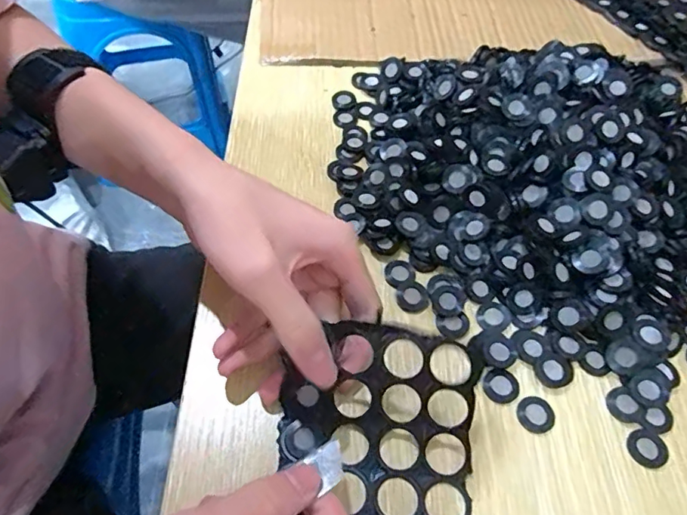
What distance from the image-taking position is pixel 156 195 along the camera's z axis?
0.903 feet

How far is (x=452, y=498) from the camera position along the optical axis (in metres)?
0.25

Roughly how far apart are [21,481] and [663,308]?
43.8 cm

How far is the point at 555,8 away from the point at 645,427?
39.1 centimetres

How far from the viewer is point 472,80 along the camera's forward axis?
1.213 ft

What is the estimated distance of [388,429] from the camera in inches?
10.22

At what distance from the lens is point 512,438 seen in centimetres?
26.7

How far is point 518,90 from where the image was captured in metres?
0.35

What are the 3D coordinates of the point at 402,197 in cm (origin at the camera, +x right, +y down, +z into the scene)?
(3.7, -3.8, 33.3)

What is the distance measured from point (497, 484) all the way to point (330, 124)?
0.866 feet

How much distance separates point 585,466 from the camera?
10.36 inches

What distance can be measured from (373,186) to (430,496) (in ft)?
0.62

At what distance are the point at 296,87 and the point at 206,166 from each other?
18.8cm

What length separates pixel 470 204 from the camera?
1.081ft

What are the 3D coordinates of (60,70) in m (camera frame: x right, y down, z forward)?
(-0.160, -0.106, 0.286)

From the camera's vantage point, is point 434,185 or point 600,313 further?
point 434,185

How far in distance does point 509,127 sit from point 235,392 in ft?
0.79

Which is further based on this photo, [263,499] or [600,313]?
[600,313]

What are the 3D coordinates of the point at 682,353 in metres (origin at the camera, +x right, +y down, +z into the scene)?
(0.191, 0.054, 0.301)

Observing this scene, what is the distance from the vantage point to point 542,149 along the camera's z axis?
0.34 m

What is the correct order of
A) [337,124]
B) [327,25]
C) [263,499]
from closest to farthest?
[263,499] → [337,124] → [327,25]

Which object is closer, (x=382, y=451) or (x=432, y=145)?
(x=382, y=451)

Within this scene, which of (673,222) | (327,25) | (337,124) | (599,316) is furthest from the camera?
(327,25)
